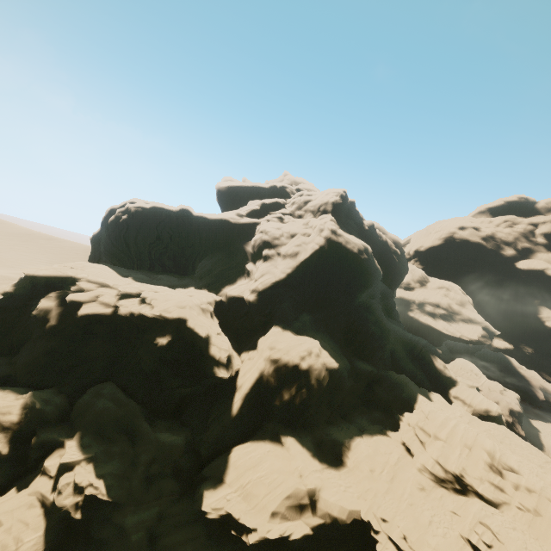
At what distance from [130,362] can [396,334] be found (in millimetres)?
41272

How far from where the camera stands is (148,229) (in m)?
46.6

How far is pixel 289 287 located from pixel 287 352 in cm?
1147

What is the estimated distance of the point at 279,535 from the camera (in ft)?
60.8

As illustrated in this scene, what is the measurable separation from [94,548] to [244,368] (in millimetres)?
16650

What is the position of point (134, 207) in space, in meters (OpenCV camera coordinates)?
(-24.06, -11.55, 47.09)

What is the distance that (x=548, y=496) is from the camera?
20.9 metres

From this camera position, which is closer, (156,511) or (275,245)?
(156,511)

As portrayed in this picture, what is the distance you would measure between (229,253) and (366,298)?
946 inches

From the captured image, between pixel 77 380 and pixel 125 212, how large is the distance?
30479 millimetres

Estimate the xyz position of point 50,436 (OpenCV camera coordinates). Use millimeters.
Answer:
(-17940, 12795, 21953)

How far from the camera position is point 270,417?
2717cm

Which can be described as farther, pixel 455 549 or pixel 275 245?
pixel 275 245

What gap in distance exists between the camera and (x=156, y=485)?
22.0m

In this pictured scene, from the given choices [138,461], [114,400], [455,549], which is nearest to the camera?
[455,549]

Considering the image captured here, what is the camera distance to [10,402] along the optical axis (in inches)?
899

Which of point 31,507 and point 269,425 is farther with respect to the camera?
point 269,425

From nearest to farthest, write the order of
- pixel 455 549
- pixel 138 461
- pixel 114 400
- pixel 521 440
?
pixel 455 549
pixel 138 461
pixel 114 400
pixel 521 440

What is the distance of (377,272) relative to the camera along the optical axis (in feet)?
151

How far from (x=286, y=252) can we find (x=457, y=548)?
3376 centimetres

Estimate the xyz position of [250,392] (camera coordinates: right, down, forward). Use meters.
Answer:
(-2.54, 11.68, 27.58)

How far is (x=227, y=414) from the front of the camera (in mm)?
26562

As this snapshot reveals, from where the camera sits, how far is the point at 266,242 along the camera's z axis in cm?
4456
